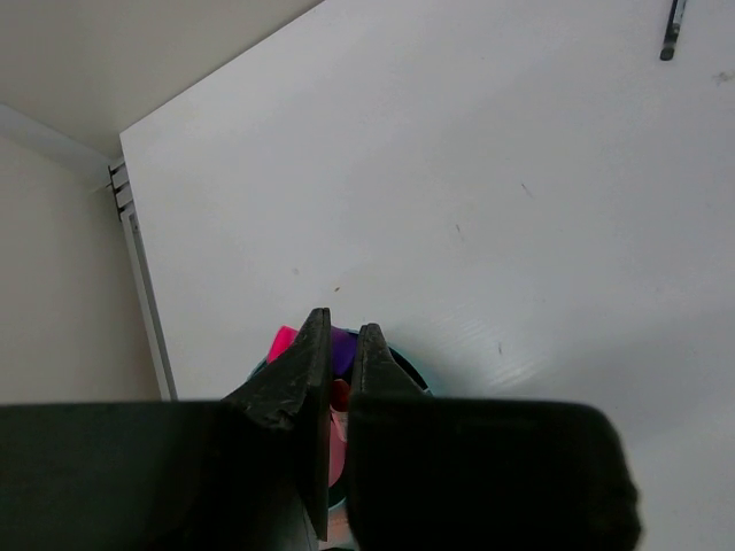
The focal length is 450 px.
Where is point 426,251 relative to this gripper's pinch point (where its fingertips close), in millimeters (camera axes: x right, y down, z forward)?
(57, -40, 238)

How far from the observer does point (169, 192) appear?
502 millimetres

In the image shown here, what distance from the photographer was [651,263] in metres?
0.330

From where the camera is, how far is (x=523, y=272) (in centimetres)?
35.8

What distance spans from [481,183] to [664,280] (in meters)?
0.157

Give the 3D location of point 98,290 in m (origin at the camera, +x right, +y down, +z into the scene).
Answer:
(-0.295, 0.013, 0.489)

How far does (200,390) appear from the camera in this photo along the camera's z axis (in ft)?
1.390

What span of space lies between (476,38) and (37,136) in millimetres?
485

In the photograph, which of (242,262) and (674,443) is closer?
(674,443)

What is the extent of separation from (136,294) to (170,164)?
6.24 inches

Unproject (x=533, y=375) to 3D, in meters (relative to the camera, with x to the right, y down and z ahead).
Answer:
(0.124, 0.072, 0.335)

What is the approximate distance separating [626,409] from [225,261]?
1.210 feet

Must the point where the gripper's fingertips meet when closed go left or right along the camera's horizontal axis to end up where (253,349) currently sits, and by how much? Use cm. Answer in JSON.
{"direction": "left", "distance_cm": 10.0}

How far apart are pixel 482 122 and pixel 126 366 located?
0.433m

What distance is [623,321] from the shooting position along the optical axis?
326 mm

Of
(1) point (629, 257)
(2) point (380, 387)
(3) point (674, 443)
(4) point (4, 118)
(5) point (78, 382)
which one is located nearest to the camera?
(2) point (380, 387)

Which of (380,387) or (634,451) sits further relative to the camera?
(634,451)

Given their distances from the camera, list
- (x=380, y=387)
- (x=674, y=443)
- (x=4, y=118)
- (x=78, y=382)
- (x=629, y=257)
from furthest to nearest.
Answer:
(x=4, y=118)
(x=78, y=382)
(x=629, y=257)
(x=674, y=443)
(x=380, y=387)

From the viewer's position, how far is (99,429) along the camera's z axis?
0.033 meters

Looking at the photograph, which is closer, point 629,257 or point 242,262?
point 629,257

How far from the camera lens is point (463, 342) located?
14.10 inches

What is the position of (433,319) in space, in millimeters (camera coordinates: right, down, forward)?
(54, 33, 370)

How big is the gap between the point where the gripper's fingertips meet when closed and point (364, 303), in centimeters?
24.4

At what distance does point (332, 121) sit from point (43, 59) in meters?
0.294

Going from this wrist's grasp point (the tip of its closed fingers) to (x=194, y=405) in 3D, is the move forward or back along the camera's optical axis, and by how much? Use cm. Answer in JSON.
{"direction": "back", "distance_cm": 11.5}

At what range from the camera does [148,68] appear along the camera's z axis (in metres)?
0.495

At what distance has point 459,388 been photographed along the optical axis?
0.350 metres
